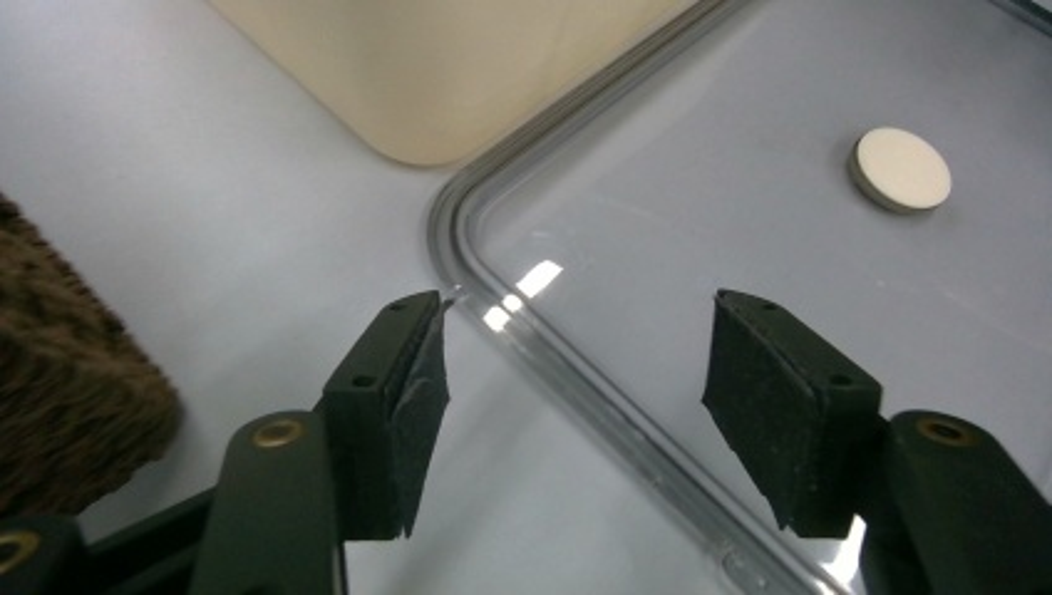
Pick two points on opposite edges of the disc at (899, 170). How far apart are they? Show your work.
Actual size ≈ 3.8 cm
Opposite edges: (855, 149), (948, 195)
Size in pixels = √((948 - 855)² + (195 - 149)²) = 104 px
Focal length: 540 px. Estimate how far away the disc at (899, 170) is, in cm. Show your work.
Distance from the camera = focal length × actual size / size in pixels = 540 × 3.8 / 104 = 19.7 cm
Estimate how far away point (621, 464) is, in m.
0.143
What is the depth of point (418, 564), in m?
0.126
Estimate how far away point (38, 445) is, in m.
0.096
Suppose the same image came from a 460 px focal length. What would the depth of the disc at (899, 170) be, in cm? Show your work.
Distance from the camera = focal length × actual size / size in pixels = 460 × 3.8 / 104 = 16.8 cm
